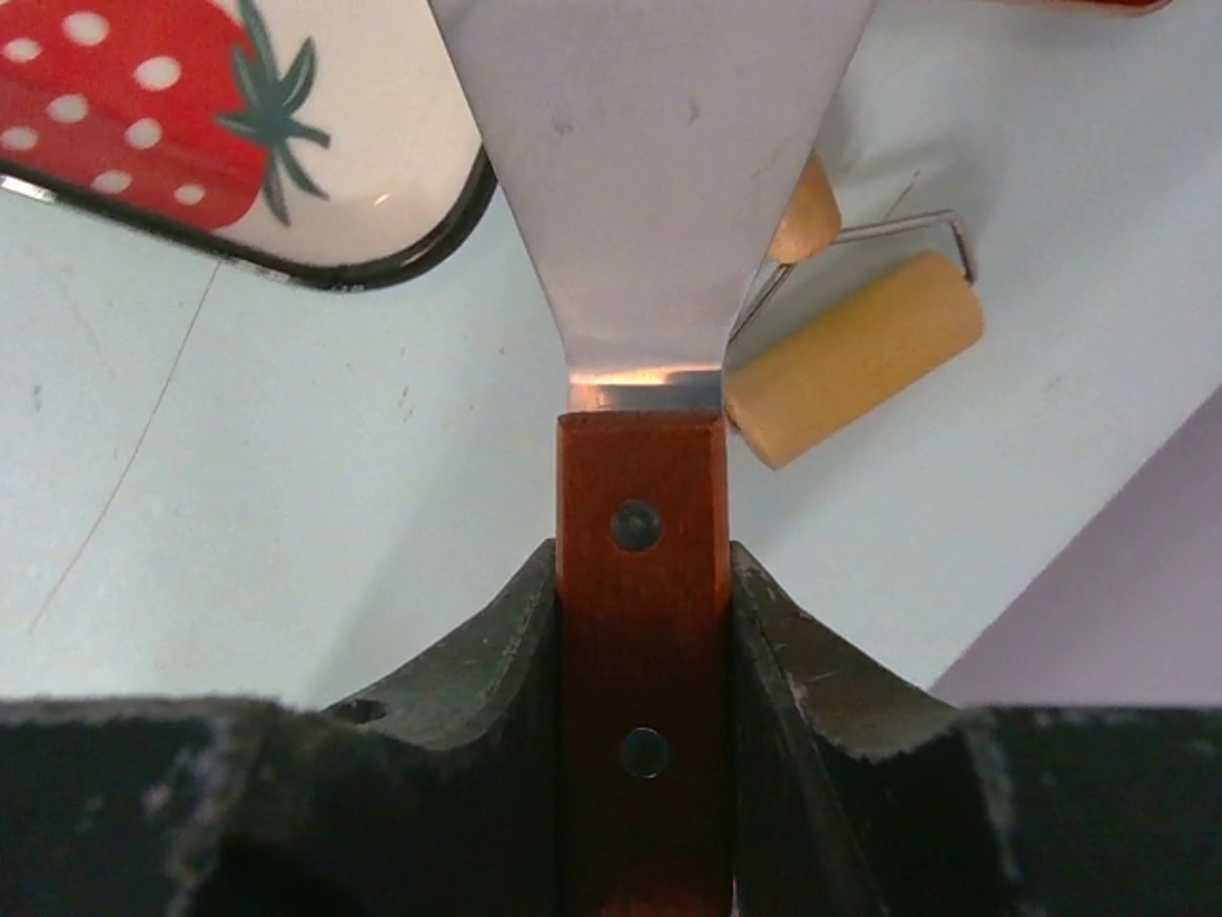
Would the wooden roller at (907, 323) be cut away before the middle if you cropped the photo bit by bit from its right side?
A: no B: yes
B
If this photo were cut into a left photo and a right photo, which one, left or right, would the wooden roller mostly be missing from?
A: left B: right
A
